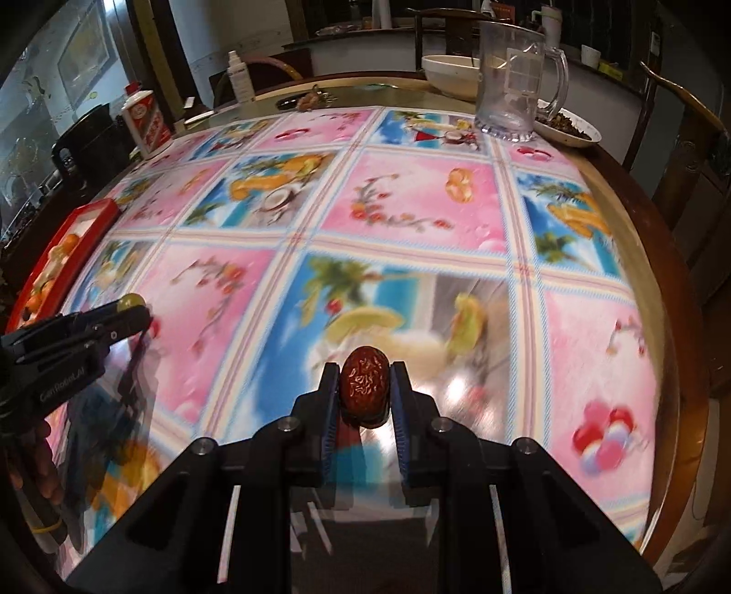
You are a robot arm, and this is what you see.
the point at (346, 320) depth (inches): 5.8
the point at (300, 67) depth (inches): 44.1
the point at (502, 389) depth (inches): 4.6
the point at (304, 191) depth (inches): 8.7
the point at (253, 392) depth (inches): 5.1
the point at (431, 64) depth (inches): 14.8
